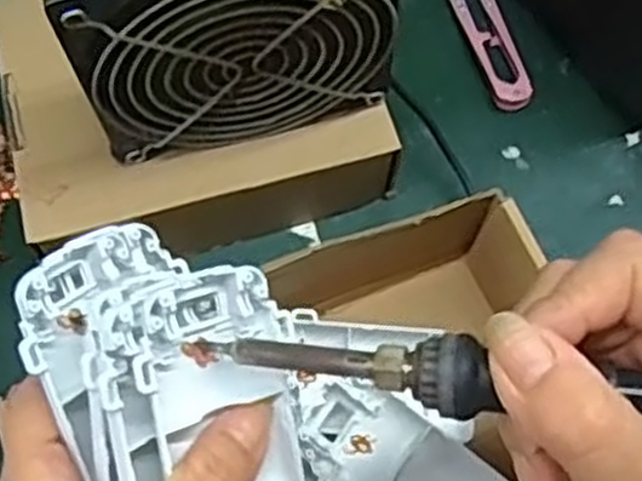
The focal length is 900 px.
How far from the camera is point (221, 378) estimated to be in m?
0.289

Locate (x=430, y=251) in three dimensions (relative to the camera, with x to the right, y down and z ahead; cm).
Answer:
(4.5, 0.4, 38.1)

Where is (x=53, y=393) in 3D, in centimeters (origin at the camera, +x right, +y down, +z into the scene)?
(-8.3, 4.7, 27.9)

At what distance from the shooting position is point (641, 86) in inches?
16.90

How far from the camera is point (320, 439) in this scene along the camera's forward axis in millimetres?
366

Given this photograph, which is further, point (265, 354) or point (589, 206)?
point (589, 206)

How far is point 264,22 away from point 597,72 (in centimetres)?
21.0

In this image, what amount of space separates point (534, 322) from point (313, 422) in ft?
0.467

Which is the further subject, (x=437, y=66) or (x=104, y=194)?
(x=437, y=66)

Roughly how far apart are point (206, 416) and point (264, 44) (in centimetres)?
13.2

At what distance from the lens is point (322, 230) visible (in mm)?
433

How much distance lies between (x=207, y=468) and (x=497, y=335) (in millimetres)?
94

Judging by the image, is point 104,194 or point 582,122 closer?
point 104,194

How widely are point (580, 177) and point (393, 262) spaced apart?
0.120 metres

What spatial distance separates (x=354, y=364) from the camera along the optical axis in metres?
0.264

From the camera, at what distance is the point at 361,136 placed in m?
0.393

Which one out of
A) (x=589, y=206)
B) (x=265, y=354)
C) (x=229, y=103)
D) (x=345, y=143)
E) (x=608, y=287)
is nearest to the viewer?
(x=608, y=287)

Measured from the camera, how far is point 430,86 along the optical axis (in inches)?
18.18

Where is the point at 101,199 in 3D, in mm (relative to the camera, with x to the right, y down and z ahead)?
(-93, -17, 375)

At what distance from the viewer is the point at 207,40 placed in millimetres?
313

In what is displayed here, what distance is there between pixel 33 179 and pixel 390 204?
0.169m

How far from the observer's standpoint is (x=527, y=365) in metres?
0.237

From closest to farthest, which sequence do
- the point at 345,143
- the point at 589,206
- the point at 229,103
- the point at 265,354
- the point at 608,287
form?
the point at 608,287 → the point at 265,354 → the point at 229,103 → the point at 345,143 → the point at 589,206
